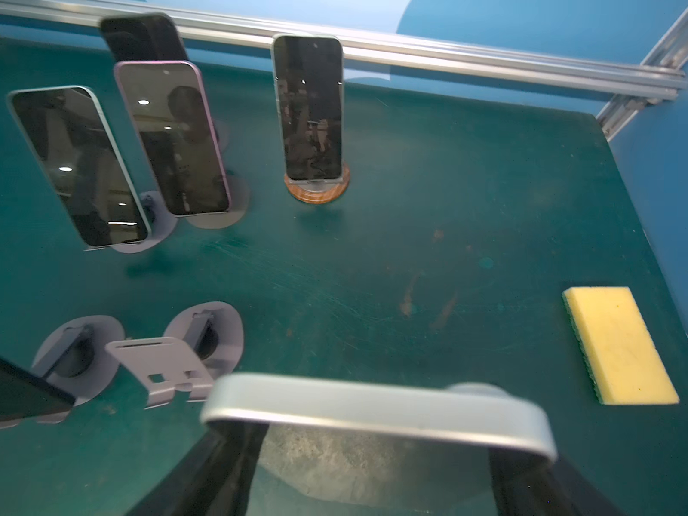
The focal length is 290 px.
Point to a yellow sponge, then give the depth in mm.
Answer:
[618, 346], 295 mm

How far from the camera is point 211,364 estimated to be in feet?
1.044

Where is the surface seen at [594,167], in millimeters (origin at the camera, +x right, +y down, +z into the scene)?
(402, -135, 428)

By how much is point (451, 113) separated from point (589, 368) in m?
0.397

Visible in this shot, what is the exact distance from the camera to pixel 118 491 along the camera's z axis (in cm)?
27.7

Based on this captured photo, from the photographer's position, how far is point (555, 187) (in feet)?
1.356

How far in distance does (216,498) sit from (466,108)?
22.29 inches

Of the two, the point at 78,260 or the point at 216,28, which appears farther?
the point at 216,28

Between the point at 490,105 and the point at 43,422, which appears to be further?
the point at 490,105

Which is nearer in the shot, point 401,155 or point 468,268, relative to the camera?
point 468,268

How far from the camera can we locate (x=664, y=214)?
0.375 metres

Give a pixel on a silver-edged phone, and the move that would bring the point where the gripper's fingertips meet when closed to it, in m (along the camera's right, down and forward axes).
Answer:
(378, 413), offset (0.001, -0.017, -0.041)

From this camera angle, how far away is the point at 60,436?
0.295 metres

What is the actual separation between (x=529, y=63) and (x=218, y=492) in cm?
56.0

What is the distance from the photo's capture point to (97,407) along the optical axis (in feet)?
0.997

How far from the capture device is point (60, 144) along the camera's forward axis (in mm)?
290

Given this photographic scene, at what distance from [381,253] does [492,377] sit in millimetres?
177

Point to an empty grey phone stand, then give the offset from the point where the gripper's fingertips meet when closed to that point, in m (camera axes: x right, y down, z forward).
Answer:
(164, 361), offset (-0.154, 0.035, 0.160)

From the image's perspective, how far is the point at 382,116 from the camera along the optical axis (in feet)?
1.563

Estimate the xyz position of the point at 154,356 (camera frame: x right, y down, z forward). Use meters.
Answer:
(-0.152, 0.074, 0.251)
